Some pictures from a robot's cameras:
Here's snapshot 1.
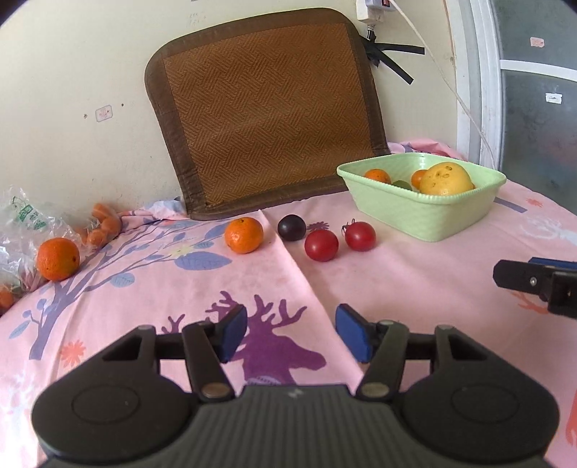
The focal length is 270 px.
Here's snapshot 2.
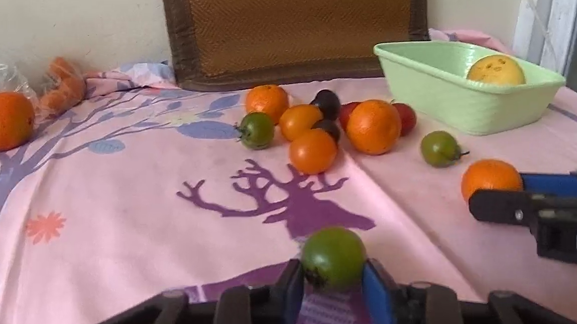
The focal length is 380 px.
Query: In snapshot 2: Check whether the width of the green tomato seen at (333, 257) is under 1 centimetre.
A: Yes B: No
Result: B
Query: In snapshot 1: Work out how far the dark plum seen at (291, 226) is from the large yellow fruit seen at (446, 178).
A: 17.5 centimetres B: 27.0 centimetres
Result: A
